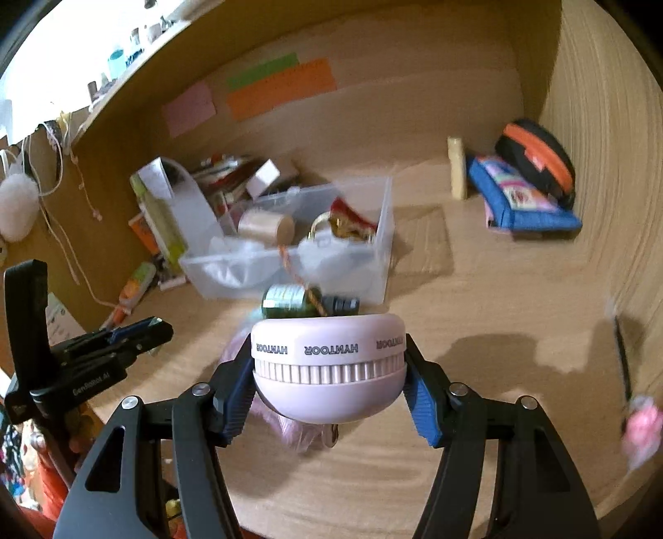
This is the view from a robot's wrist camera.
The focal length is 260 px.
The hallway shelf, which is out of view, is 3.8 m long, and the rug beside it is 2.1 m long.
**i need the depth for the point at (x=269, y=300)
No need to be exact.**
around 9 inches

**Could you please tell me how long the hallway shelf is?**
3.8 m

**So is the point at (x=131, y=355) further from the camera than 4 inches, would you say? Reply YES or NO.**
YES

**Find the distance between the pink round gadget at pixel (x=328, y=365) and the camera. No need to be exact.**
around 3 inches

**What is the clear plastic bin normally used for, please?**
Storing and organising small items.

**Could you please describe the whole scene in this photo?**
A black gripper holds a pale pink rounded device above a light wooden surface. Behind it are a clear plastic bin full of assorted items, a small dark bottle, and a few pouches and packets. Colourful paper notes are stuck to the wooden back panel, and white cords hang on the left.

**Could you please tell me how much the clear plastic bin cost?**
I can't tell from the photo.

